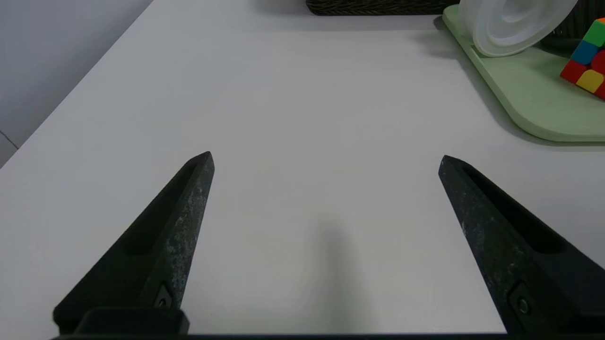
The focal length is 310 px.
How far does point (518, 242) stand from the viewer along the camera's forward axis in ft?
0.256

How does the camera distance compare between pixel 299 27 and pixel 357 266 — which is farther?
pixel 299 27

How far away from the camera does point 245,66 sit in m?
0.337

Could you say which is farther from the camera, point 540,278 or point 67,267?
point 67,267

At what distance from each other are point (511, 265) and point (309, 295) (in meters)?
0.111

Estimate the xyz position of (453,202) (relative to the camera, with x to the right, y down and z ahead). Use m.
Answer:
(0.056, 0.012, 0.113)

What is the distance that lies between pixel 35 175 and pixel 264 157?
0.591 ft

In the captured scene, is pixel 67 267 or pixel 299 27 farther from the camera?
pixel 299 27

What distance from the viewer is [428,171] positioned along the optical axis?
8.92 inches

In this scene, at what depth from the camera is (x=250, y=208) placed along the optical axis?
209 millimetres

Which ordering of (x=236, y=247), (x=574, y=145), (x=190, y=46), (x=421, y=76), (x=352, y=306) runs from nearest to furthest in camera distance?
(x=352, y=306)
(x=236, y=247)
(x=574, y=145)
(x=421, y=76)
(x=190, y=46)

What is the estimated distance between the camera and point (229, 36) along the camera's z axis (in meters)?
0.389

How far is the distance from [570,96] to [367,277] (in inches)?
10.70

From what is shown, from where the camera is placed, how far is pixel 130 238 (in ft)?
0.258

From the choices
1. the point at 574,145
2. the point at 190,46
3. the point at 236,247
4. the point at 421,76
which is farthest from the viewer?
the point at 190,46

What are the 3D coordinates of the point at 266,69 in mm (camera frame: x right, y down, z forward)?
(-39, -111, 331)

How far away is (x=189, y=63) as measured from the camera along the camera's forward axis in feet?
1.139

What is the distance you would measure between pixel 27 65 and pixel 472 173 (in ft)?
1.316

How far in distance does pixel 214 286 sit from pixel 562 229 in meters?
0.218

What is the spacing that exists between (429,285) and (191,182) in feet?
0.468

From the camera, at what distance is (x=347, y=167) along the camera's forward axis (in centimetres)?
23.2

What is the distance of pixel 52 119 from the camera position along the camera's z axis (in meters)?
0.284

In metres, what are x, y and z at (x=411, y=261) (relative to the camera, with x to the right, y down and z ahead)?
(0.065, 0.053, 0.180)
